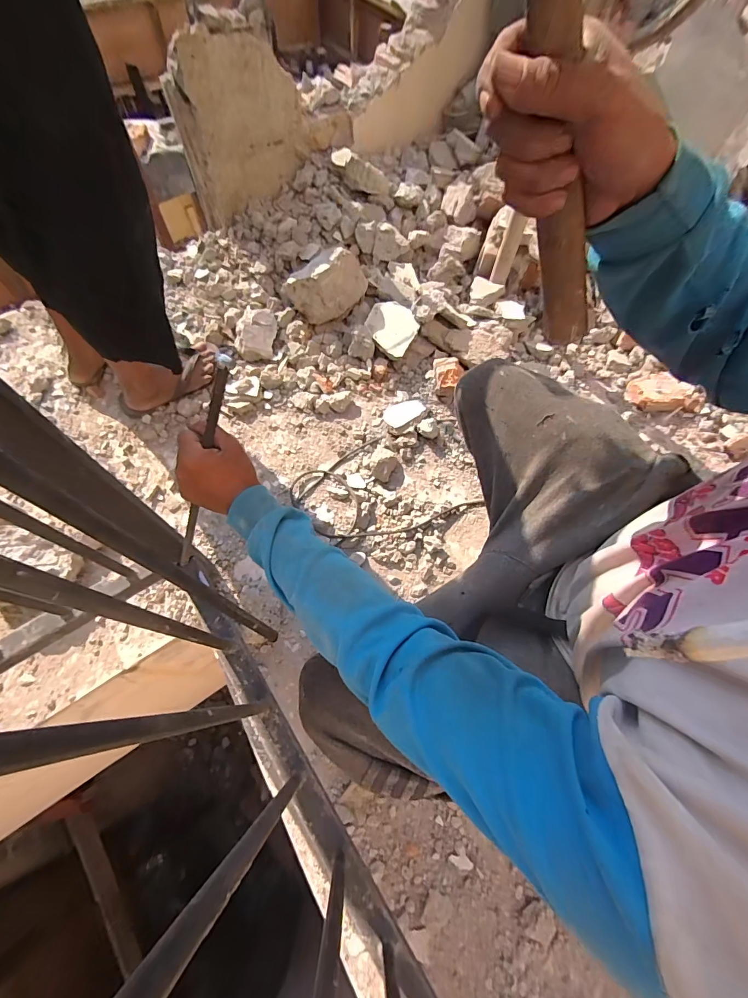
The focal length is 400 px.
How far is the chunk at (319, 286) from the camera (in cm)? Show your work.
Edge pixels: (296, 310), (359, 262)
Actual size ≈ 19.8 cm
Size in the image = √((359 − 296)² + (310 − 262)²) = 79 px
Depth = focal length × actual size ÷ size in the image = 400 × 19.8 ÷ 79 = 100.3 cm
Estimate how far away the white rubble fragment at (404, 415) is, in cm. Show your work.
Edge pixels: (383, 421), (425, 406)
Actual size ≈ 10.7 cm
Size in the image = √((425 − 383)² + (421 − 406)²) = 45 px
Depth = focal length × actual size ÷ size in the image = 400 × 10.7 ÷ 45 = 95.1 cm
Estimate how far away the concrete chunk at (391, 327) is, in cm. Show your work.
Edge pixels: (368, 313), (413, 341)
Actual size ≈ 13.1 cm
Size in the image = √((413 − 368)² + (341 − 313)²) = 53 px
Depth = focal length × actual size ÷ size in the image = 400 × 13.1 ÷ 53 = 98.9 cm
